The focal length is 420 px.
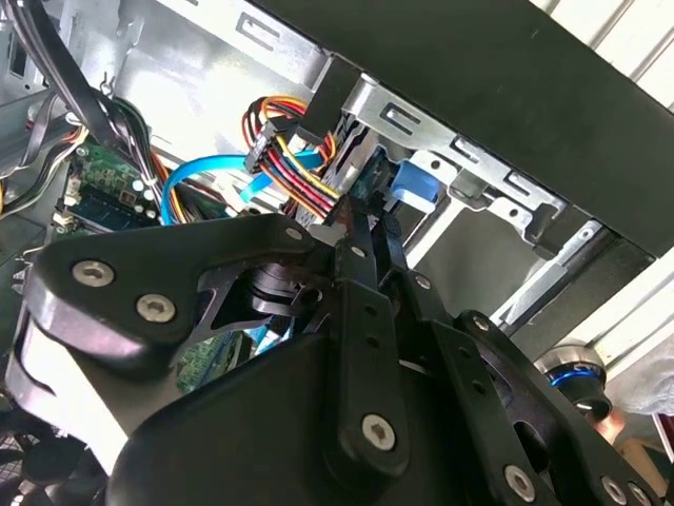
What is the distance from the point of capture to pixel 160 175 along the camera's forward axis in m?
0.241

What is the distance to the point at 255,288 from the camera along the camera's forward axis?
0.351ft

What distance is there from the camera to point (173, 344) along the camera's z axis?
0.066 meters

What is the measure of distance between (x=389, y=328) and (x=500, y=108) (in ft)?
0.238

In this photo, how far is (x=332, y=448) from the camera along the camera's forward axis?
6.1 cm

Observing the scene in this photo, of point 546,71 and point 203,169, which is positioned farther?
point 203,169

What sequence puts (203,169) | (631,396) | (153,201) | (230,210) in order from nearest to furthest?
(203,169)
(230,210)
(153,201)
(631,396)

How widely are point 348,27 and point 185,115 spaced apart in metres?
0.219

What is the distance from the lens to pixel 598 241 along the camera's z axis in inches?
5.68

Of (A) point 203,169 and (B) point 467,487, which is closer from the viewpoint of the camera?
(B) point 467,487

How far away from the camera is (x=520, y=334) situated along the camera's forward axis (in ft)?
0.534

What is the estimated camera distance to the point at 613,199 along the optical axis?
132mm

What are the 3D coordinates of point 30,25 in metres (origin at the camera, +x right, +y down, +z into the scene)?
(-0.108, -0.080, 0.146)

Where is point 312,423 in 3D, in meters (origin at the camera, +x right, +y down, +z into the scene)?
(-0.004, 0.028, 0.068)

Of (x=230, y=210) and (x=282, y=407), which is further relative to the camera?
(x=230, y=210)

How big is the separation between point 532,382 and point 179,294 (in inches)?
3.36

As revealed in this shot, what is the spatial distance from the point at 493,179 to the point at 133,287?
0.364 feet

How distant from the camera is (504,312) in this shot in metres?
0.166

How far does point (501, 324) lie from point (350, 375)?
11.7cm

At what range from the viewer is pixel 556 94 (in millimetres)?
115

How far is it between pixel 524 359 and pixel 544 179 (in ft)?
0.184

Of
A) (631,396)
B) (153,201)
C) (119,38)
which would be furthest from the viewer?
(631,396)

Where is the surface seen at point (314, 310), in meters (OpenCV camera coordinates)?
(-0.005, 0.016, 0.110)
